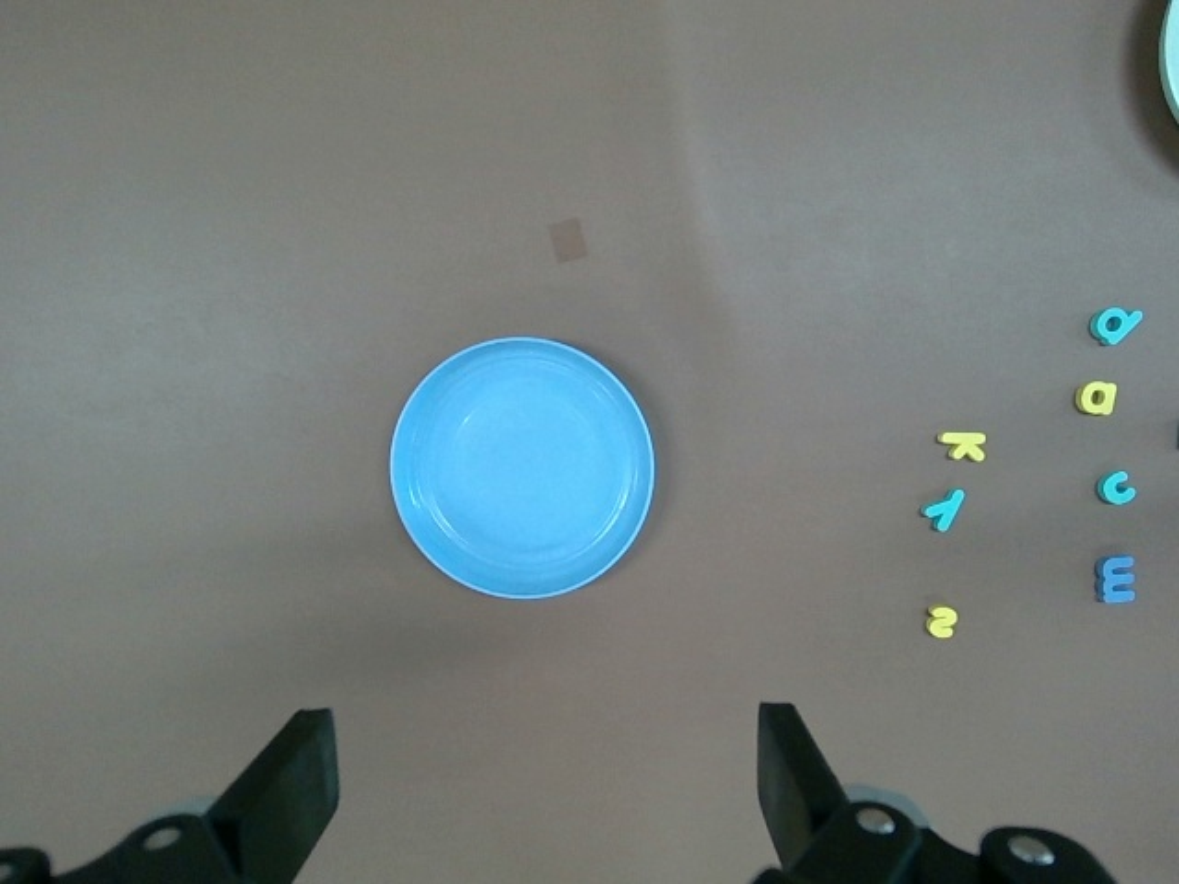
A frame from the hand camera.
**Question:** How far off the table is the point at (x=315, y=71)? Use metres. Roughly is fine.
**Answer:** It's 0.00 m up.

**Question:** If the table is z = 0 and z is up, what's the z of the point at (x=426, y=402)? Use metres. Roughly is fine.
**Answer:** Its height is 0.02 m.

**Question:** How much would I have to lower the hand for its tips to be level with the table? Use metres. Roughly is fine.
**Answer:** The drop is 0.40 m.

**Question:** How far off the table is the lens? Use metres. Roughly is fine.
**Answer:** It's 0.55 m up.

